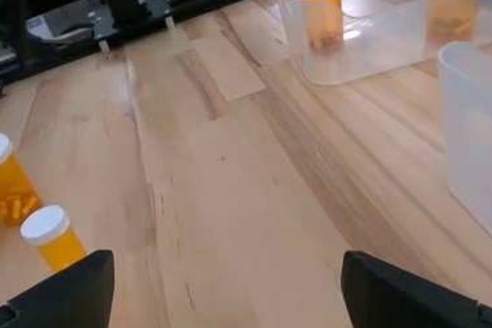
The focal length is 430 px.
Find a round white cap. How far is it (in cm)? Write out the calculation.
Pixel: (45, 225)
Endpoints: (22, 236), (66, 214)
Size in the image = sqrt((66 - 22)**2 + (236 - 214)**2) = 49 px
True size ~ 2.6 cm
Depth = focal length * true size / size in the image = 430 * 2.6 / 49 = 22.8 cm
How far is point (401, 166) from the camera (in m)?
0.282
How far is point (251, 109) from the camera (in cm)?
39.5
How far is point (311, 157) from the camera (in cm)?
31.7
